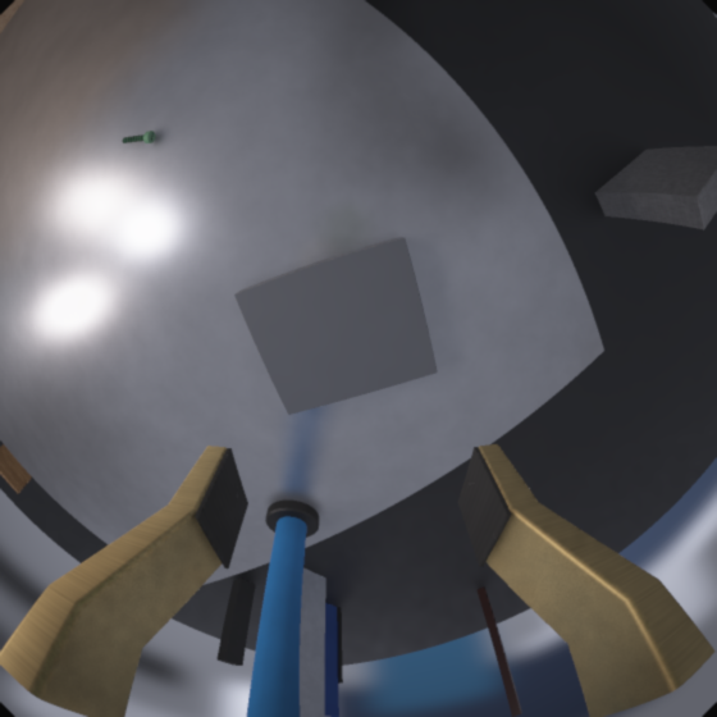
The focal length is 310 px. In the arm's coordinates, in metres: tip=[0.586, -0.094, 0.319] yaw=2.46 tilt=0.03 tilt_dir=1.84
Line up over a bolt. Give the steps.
Bolt: pixel (141, 137)
Going straight down, the gripper lands at: (347, 297)
Gap right in the image ≈ -0.233 m
Gap up in the image ≈ 0.201 m
Image right, in the arm's axes = (cos(yaw), sin(yaw)) = (cos(2.46), sin(2.46)) = (-0.777, 0.630)
Image up, in the arm's axes = (-sin(yaw), cos(yaw)) = (-0.630, -0.777)
Move = gap right × image right + gap up × image up = -0.233 × (-0.777, 0.630) + 0.201 × (-0.630, -0.777) = (0.054, -0.303) m
Goal = tip + move = (0.586, -0.094) + (0.054, -0.303) = (0.640, -0.397) m
Distance to move = √(0.054² + (-0.303)²) = 0.308 m
Lined up to begin with (within 0.02 m)? 0.308 ≥ 0.02, so no
